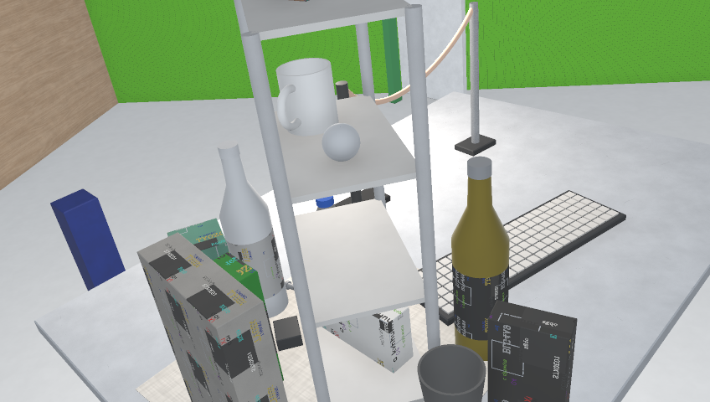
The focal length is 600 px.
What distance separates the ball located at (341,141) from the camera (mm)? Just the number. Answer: 647
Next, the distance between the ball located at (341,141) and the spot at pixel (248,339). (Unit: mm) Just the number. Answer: 226
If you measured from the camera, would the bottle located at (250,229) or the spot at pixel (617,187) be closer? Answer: bottle located at (250,229)
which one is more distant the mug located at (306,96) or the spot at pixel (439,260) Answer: spot at pixel (439,260)
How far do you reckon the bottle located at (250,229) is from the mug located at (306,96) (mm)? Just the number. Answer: 267
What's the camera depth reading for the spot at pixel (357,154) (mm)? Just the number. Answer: 686
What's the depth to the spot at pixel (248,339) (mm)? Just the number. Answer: 590
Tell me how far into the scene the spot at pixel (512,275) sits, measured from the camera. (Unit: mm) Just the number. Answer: 990
